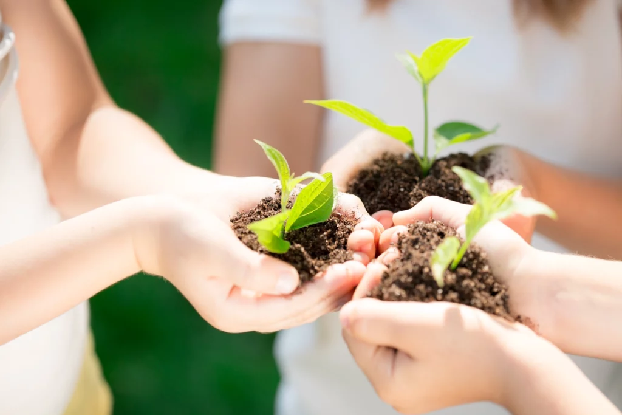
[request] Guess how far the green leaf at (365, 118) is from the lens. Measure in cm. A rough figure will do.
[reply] around 48 cm
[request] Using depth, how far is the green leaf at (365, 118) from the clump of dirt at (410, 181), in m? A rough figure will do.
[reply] around 0.06 m
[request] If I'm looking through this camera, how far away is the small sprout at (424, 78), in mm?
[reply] around 494 mm
